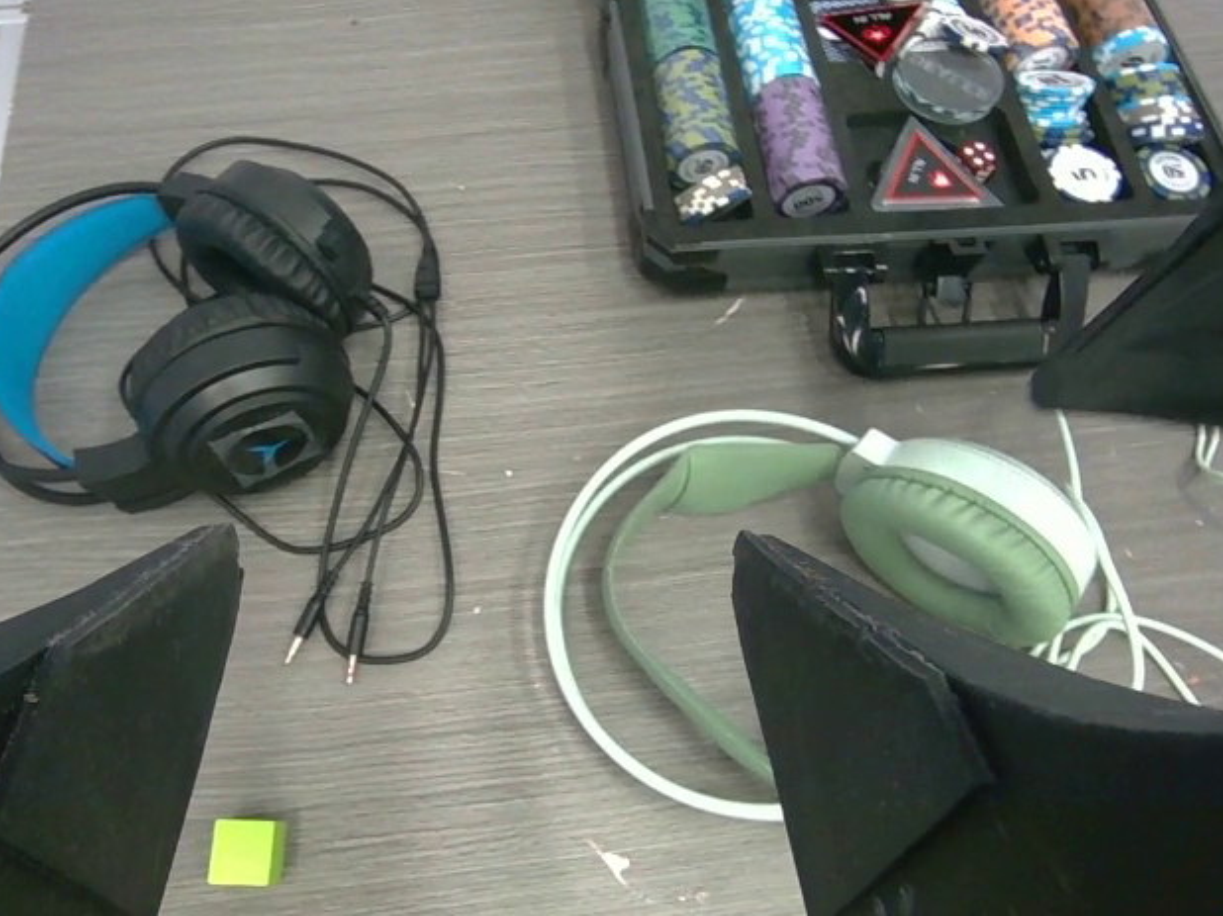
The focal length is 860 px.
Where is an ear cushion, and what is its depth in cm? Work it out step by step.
Position in the image: (216, 224)
Opposite edges: (176, 218), (348, 298)
Span in the image = √((348 - 176)² + (298 - 218)²) = 190 px
Actual span ≈ 9.2 cm
Distance from the camera = focal length · actual span / span in the image = 860 · 9.2 / 190 = 41.6 cm
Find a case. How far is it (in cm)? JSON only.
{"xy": [846, 252], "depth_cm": 44.2}
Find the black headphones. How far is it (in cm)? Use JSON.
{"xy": [238, 390], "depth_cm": 35.8}
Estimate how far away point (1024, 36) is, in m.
0.484
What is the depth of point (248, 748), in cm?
39.2
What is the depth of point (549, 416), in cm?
45.9
